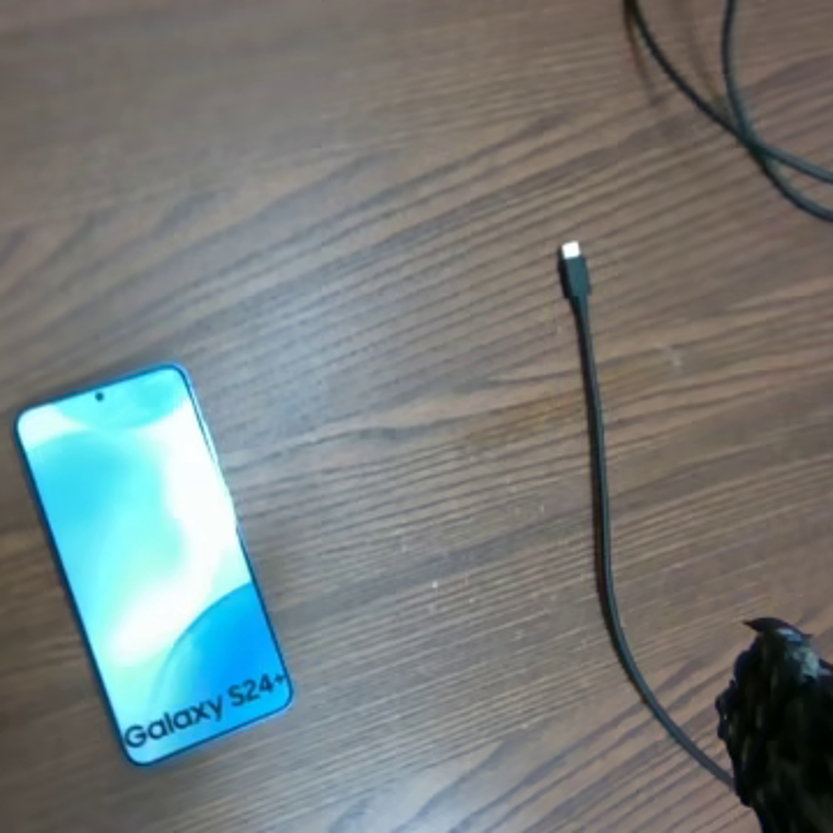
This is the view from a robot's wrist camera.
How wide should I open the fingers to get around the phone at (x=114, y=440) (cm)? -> 8 cm
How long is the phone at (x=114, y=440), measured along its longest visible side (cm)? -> 16 cm
